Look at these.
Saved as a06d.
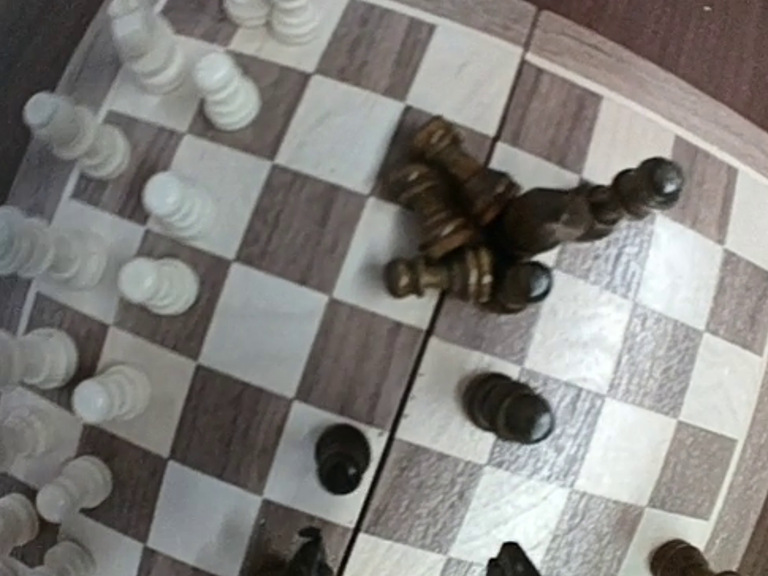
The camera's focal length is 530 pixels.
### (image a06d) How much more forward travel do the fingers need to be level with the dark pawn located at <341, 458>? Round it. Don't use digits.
three centimetres

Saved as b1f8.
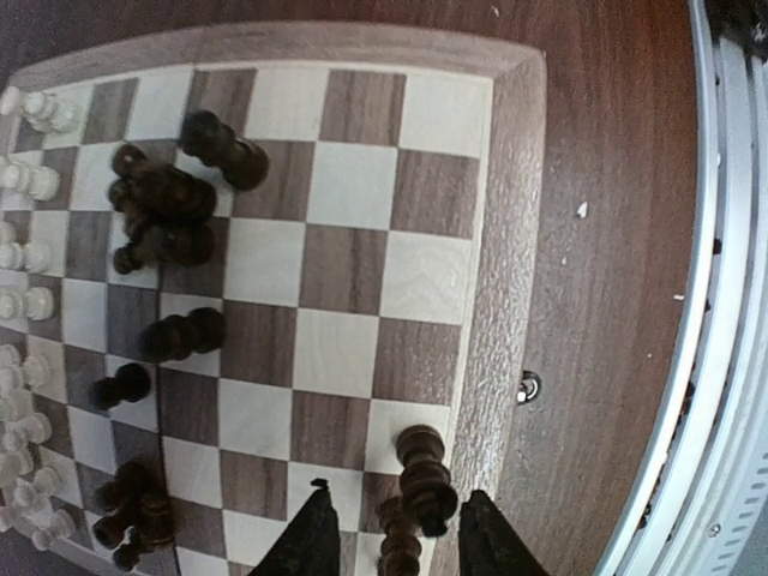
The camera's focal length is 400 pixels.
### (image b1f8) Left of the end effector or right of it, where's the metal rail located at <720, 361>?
right

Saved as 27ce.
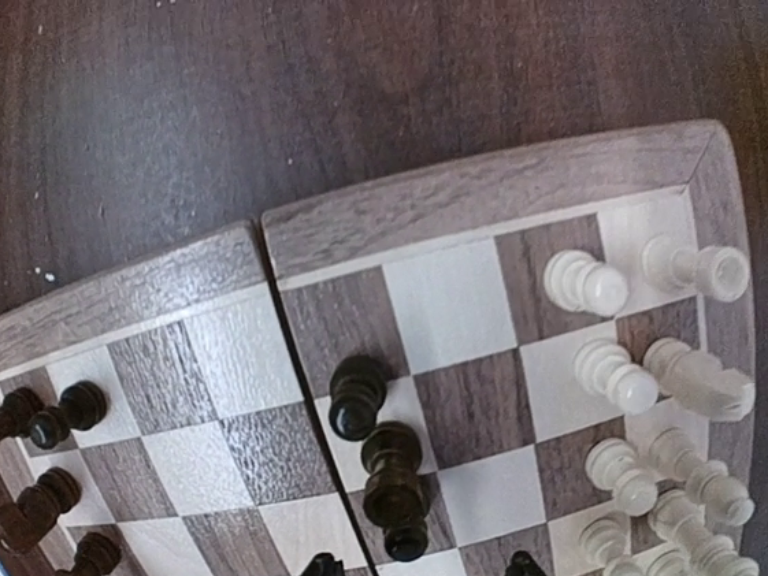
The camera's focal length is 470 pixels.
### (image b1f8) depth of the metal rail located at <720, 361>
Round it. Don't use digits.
seventeen centimetres

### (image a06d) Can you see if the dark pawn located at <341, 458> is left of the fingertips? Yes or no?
yes

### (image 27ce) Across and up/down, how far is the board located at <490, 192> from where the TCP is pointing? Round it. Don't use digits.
right by two centimetres / up by seven centimetres

